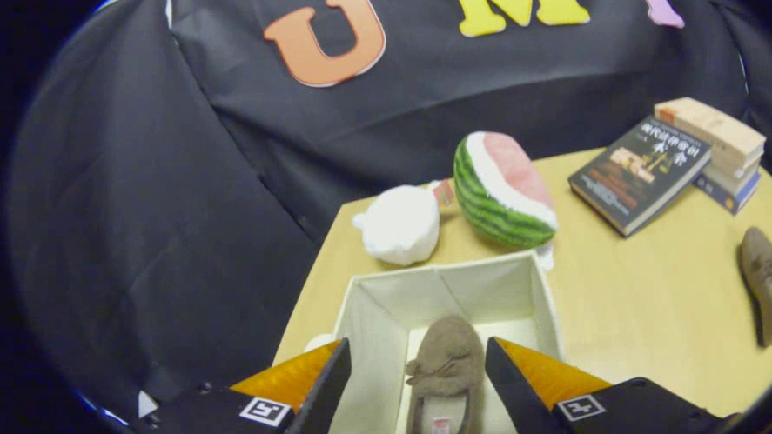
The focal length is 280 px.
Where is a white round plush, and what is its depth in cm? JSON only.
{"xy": [399, 222], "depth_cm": 46.0}
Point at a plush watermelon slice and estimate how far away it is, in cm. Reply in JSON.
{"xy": [504, 196], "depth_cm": 38.9}
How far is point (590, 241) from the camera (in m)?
0.397
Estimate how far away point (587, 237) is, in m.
0.406
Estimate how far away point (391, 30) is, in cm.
53.1
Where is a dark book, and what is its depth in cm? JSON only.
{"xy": [635, 176], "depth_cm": 38.2}
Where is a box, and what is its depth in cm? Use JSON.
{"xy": [492, 291], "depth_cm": 28.5}
